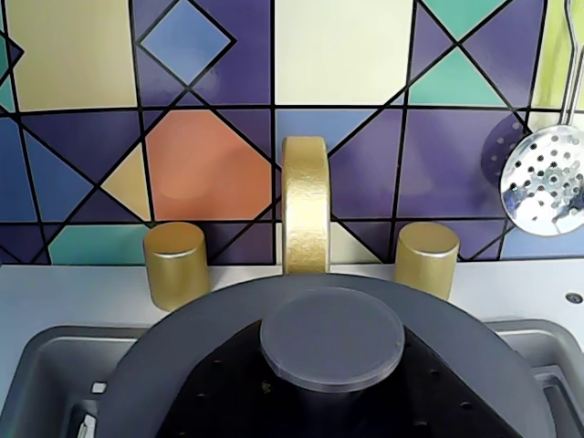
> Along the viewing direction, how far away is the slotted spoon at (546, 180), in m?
0.279
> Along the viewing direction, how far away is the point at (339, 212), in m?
0.308
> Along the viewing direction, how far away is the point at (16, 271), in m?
0.307
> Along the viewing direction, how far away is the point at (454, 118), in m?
0.285
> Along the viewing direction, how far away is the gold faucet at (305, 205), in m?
0.219
